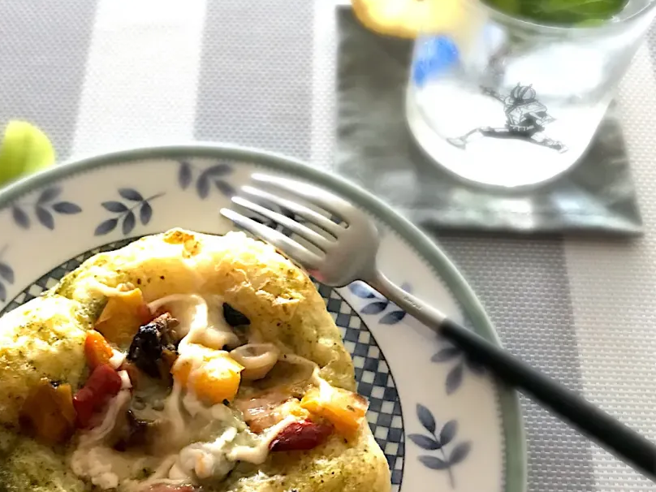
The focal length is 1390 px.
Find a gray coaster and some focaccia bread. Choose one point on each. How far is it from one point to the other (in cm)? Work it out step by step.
Gray coaster: at (446, 193), depth ≈ 46.0 cm
Focaccia bread: at (175, 433), depth ≈ 37.9 cm
Difference in the image plane ≈ 11.0 cm
Depth difference = 46.0 - 37.9 = 8.1 cm
Distance = √(difference in the image plane² + depth difference²) = √(11.0² + 8.1²) = 13.7 cm
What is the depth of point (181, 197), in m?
0.44
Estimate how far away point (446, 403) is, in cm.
39.6
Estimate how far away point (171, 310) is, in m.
0.40
